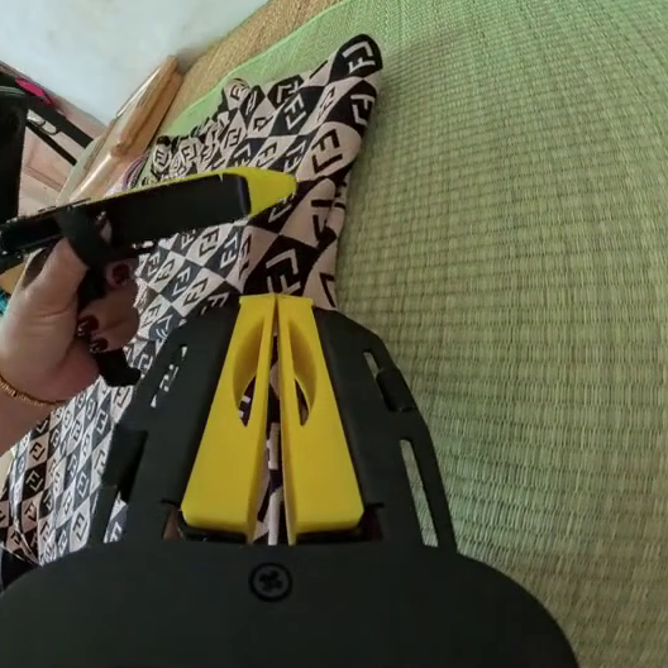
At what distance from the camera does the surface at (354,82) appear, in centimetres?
Somewhere near 25.4 centimetres.

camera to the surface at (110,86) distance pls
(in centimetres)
Roughly 86.6 centimetres.

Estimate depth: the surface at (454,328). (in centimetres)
19.2 centimetres.

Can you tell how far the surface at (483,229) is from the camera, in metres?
It's 0.198 metres away.

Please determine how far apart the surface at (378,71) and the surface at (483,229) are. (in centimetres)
I get 18.1 centimetres.

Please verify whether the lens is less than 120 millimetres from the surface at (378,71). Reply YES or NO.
NO.

